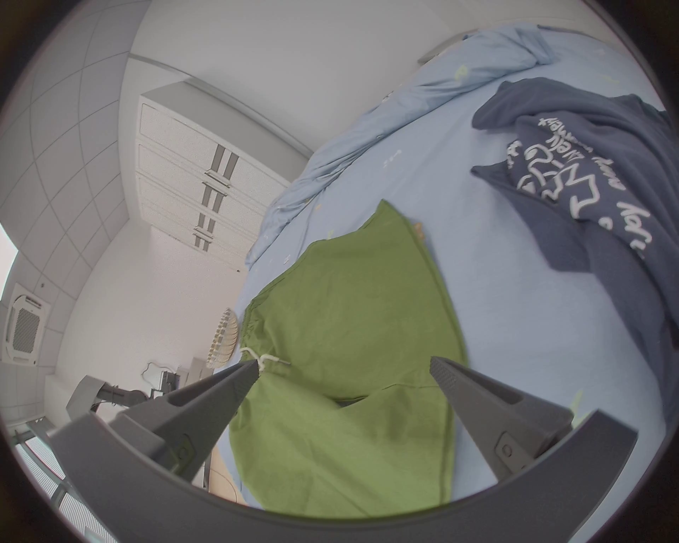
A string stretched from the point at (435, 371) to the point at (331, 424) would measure 108 millimeters.
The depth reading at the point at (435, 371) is 81 millimeters.
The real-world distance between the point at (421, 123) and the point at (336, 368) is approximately 482 millimeters.
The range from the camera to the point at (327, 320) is 246 millimeters.
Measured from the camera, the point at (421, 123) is 310 millimeters away.
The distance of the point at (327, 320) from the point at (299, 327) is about 76 millimeters.
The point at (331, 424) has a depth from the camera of 128 millimeters.
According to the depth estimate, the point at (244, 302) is 841 millimeters from the camera.
